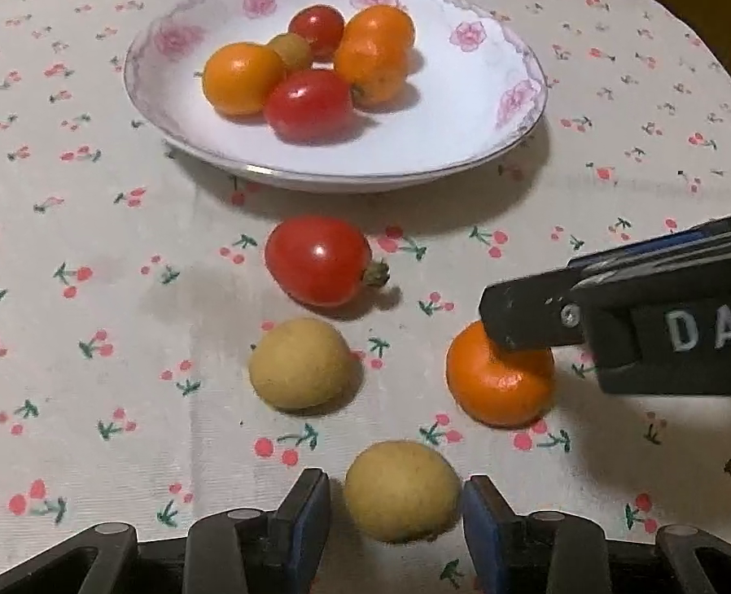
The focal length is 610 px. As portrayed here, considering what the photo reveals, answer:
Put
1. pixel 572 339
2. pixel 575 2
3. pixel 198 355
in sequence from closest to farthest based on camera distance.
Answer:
pixel 572 339, pixel 198 355, pixel 575 2

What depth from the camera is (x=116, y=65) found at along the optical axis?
0.299 m

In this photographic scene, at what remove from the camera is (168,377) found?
190 millimetres

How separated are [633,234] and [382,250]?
4.57 inches

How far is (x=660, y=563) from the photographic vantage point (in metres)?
0.083

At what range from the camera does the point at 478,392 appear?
0.182 metres

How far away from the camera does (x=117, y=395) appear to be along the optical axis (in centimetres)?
18.4

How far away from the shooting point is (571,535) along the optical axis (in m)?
0.092

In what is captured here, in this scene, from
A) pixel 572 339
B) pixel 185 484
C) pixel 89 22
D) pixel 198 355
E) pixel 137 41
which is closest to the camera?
pixel 572 339

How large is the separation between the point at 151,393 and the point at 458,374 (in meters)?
0.098

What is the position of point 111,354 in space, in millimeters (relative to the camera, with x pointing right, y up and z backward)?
(-86, -18, -192)

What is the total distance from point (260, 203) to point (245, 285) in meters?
0.041

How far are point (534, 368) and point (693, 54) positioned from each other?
340 millimetres

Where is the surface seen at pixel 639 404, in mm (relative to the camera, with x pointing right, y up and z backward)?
(98, -38, -201)

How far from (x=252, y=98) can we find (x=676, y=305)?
21.2cm

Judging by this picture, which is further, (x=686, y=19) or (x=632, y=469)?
(x=686, y=19)

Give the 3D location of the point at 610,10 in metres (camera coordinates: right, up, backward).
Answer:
(0.179, 0.220, -0.396)

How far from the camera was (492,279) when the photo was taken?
22.8 centimetres

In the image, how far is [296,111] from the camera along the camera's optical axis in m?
0.241

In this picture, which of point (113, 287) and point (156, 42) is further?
point (156, 42)

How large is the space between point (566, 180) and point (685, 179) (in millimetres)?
74

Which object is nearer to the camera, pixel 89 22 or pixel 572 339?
pixel 572 339

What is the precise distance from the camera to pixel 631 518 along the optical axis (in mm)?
174
